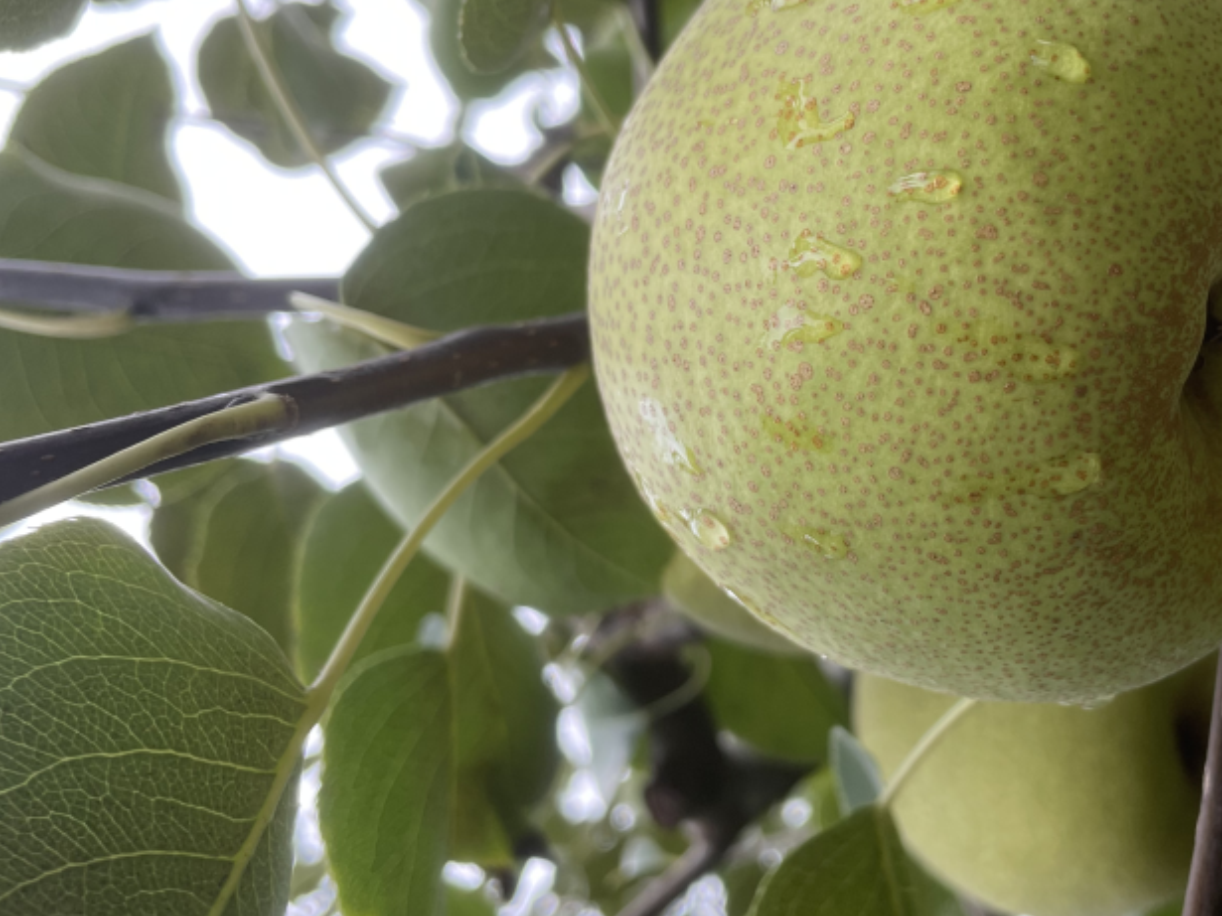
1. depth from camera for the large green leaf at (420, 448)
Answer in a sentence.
The estimated depth of the large green leaf at (420, 448) from the camera is 267 mm.
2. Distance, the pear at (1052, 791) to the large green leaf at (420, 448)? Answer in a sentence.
distance from the pear at (1052, 791) to the large green leaf at (420, 448) is roughly 122 mm
